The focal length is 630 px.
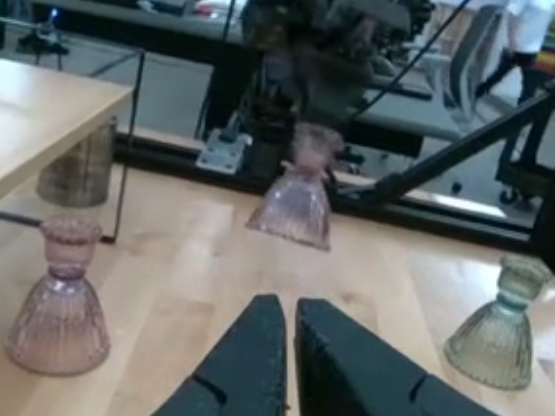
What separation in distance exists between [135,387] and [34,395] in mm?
63

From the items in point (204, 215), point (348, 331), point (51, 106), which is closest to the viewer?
point (348, 331)

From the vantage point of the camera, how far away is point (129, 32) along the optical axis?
3.510 ft

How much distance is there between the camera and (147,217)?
649 mm

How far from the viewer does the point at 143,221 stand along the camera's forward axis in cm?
64.1

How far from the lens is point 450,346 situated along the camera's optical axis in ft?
1.755

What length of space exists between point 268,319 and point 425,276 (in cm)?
59.7

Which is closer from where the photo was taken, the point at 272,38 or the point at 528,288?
the point at 528,288

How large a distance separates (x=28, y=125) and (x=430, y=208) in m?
0.587

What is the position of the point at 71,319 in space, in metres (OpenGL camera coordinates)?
(-0.134, -0.072, -0.401)

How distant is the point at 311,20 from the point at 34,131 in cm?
24.5

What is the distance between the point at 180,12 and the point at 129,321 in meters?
0.784

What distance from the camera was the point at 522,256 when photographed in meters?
0.799

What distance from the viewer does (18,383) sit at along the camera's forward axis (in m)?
0.378

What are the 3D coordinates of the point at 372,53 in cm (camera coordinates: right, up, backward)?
(7.3, 12.1, -50.3)

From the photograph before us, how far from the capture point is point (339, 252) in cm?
67.9

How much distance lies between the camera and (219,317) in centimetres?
50.4

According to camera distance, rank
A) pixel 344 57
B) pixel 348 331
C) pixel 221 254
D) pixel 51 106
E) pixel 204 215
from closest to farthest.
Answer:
pixel 348 331 → pixel 51 106 → pixel 344 57 → pixel 221 254 → pixel 204 215

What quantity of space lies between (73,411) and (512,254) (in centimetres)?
59.6

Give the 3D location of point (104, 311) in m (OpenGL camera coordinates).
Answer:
(-0.132, -0.079, -0.474)

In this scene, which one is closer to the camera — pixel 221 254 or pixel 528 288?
pixel 528 288

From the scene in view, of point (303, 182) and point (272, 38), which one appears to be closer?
point (303, 182)

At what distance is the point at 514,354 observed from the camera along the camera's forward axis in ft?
1.678
